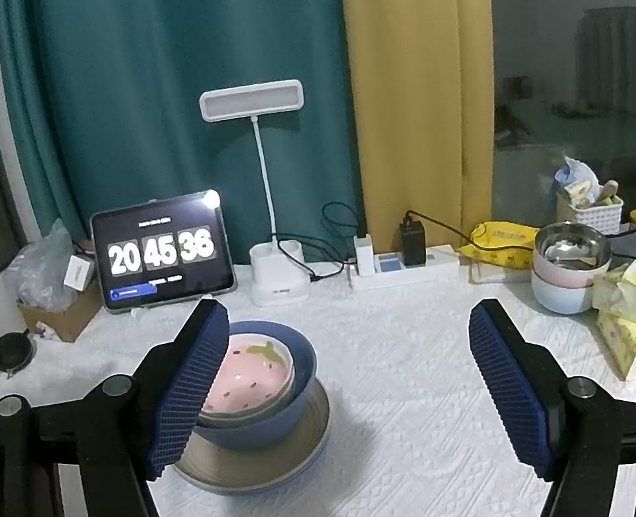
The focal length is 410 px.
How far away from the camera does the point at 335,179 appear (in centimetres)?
71.6

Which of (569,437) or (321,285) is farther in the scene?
(321,285)

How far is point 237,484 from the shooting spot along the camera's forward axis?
360 millimetres

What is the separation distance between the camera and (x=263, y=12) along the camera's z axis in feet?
1.824

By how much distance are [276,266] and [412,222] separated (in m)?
0.238

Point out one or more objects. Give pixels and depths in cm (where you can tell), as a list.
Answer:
- white desk lamp [275,279]: 70.3 cm
- power strip [405,275]: 67.4 cm
- tablecloth [421,458]: 38.7 cm
- dark window [587,26]
- steel bowl [572,249]: 51.7 cm
- tablet clock [162,255]: 68.8 cm

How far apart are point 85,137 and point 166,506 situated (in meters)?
0.635

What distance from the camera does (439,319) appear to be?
0.584 metres

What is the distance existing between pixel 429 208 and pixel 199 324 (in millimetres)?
627

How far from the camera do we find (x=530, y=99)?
2.595ft

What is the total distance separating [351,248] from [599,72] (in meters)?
0.781

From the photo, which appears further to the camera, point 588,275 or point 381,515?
point 588,275

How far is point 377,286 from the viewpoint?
0.683 m

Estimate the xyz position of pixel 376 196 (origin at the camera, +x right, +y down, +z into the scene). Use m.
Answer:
(0.098, -0.104, 0.676)

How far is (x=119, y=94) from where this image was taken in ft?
2.049

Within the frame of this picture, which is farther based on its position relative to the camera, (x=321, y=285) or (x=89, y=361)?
(x=321, y=285)

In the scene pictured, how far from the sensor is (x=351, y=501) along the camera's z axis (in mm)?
354

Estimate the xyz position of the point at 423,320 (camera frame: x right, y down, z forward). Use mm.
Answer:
(154, 94, 590)
